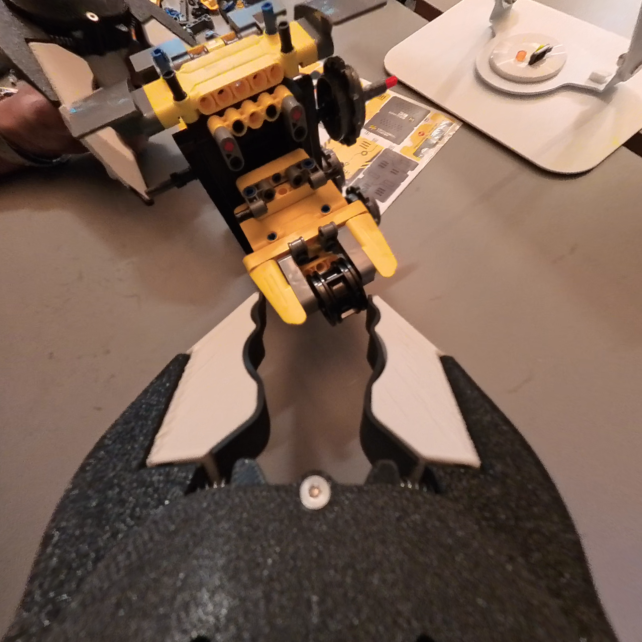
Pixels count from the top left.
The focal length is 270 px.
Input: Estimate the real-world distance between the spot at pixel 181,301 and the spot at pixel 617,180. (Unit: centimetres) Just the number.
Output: 35.6
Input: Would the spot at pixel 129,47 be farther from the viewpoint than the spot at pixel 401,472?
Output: yes
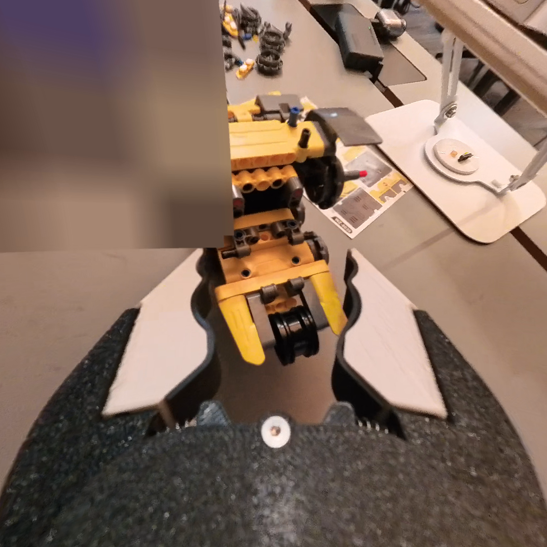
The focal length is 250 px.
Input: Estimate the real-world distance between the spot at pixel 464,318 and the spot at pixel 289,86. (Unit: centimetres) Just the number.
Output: 37.0
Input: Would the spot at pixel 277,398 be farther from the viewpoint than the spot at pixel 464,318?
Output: no
